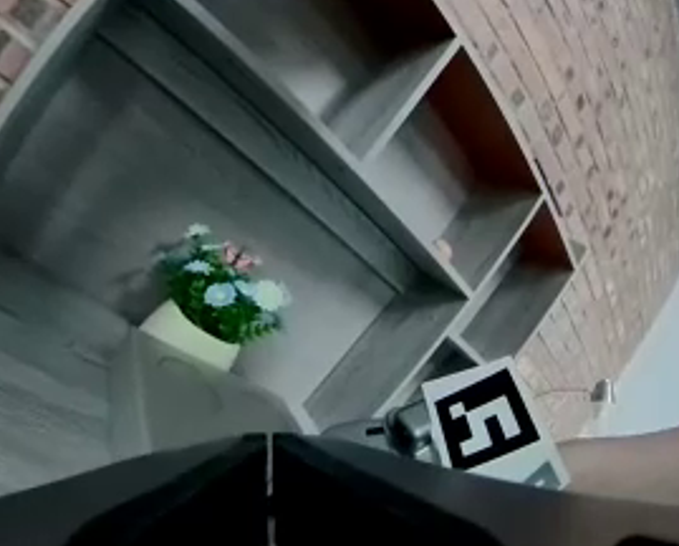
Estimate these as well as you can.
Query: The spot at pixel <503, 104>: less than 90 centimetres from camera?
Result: Yep.
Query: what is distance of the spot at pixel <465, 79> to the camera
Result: About 47.9 centimetres.
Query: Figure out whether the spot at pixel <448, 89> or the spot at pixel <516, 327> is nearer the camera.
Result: The spot at pixel <448, 89>.
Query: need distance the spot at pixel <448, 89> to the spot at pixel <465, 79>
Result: About 4.6 centimetres.
